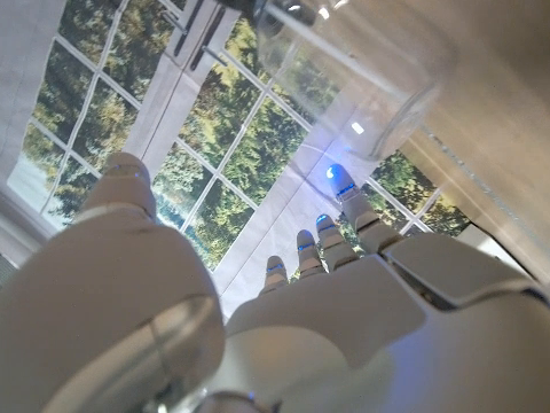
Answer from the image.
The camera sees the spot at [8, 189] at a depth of 0.766 meters.
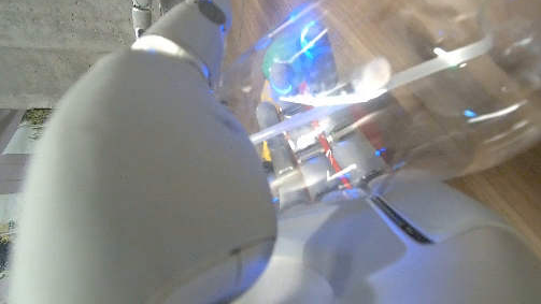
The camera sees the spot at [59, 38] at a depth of 0.857 meters.
